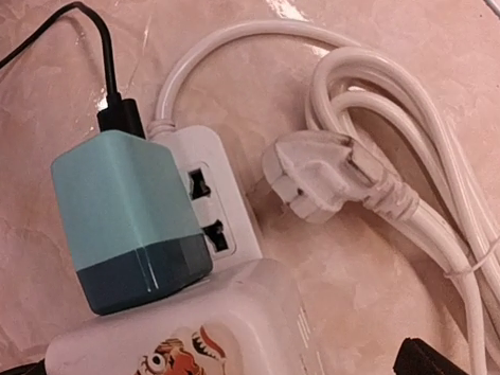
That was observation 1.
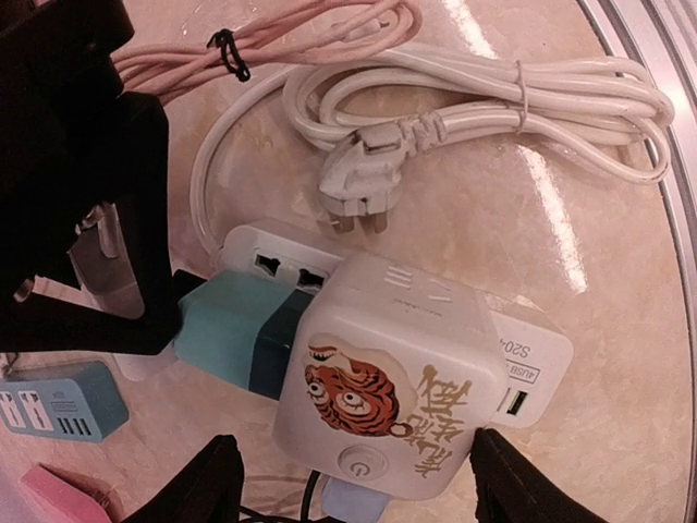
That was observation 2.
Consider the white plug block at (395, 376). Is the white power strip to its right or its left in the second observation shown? left
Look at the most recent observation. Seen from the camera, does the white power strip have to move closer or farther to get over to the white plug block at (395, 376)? closer
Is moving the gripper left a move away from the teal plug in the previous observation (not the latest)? no
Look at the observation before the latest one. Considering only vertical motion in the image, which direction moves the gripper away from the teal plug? down
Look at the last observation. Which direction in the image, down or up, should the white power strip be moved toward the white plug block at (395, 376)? down
